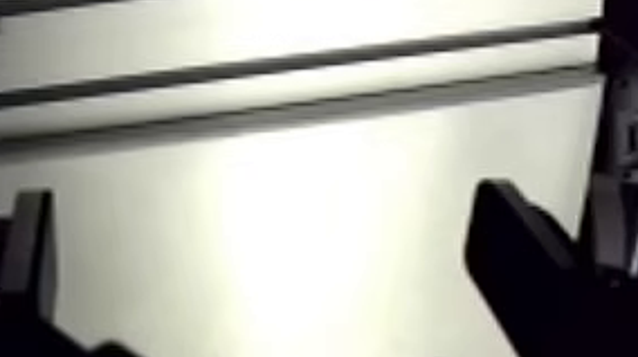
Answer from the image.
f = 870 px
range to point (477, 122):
47.5 cm
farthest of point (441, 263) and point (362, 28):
Point (441, 263)
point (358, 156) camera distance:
46.9 cm
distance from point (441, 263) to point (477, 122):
9.7 cm
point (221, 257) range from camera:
48.7 cm
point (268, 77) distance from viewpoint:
44.4 cm
